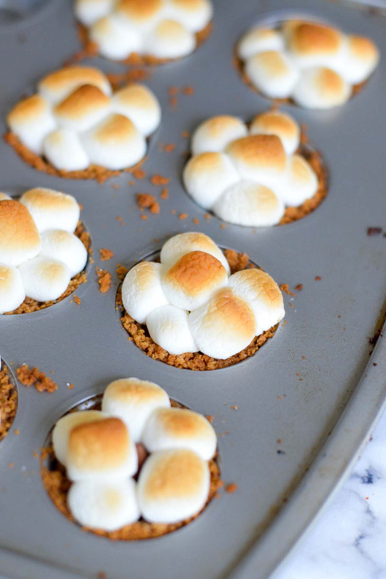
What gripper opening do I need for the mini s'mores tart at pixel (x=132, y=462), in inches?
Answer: 1.8 inches
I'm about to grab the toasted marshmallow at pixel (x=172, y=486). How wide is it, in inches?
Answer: 0.8 inches
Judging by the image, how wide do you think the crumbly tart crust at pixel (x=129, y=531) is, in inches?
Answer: 1.7 inches
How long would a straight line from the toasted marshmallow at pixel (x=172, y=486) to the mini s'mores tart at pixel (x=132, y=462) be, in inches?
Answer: 0.5 inches
